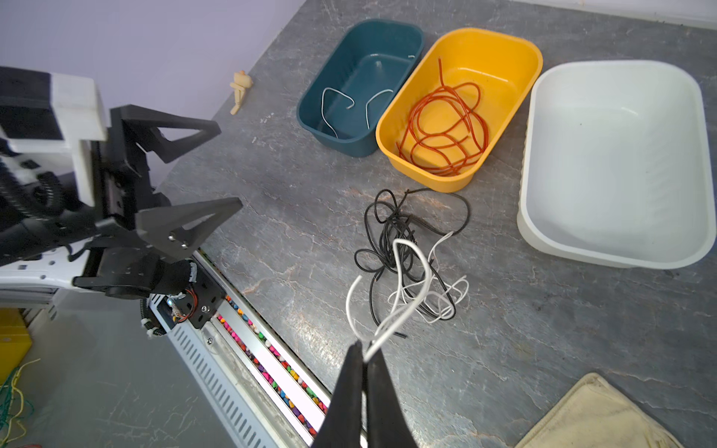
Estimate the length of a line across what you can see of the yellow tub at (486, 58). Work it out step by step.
Actual size ≈ 16.7 cm
Edges: (412, 73), (503, 131)
Size in pixels = √((503 − 412)² + (131 − 73)²) = 108 px
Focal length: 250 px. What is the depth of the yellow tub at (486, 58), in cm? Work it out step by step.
Distance from the camera = focal length × actual size / size in pixels = 250 × 16.7 / 108 = 38.7 cm
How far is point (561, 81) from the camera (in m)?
0.347
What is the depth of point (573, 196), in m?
0.338
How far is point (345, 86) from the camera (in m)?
0.519
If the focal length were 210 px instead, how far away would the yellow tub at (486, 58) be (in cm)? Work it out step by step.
Distance from the camera = focal length × actual size / size in pixels = 210 × 16.7 / 108 = 32.5 cm
